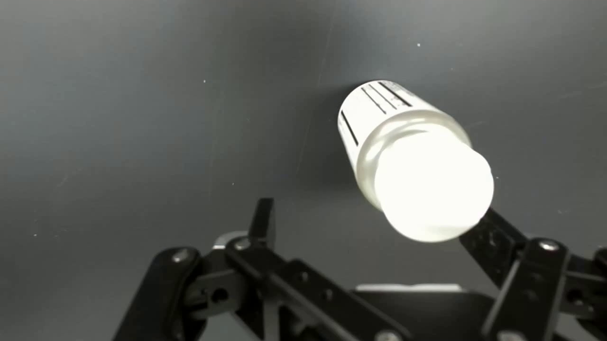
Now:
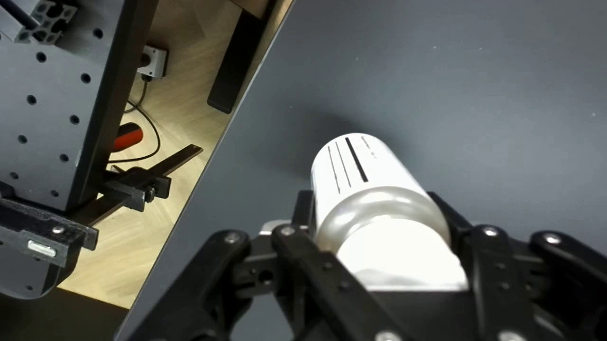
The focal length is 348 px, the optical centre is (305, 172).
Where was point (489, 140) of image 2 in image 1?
out of view
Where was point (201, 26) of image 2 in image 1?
out of view
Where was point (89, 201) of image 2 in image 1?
out of view
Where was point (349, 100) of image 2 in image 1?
out of view
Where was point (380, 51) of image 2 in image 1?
out of view
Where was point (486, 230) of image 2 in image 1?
on the gripper
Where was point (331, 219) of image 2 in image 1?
moved
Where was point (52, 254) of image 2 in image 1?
out of view
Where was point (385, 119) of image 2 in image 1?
out of view
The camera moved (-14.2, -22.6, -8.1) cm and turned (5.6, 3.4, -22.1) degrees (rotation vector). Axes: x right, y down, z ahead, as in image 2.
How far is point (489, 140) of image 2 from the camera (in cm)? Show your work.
Match in image 1: out of view, so can't triangulate
Estimated depth ~ 23.9 cm
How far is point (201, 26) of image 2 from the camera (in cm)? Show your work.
Match in image 1: out of view, so can't triangulate
Estimated depth ~ 96.5 cm
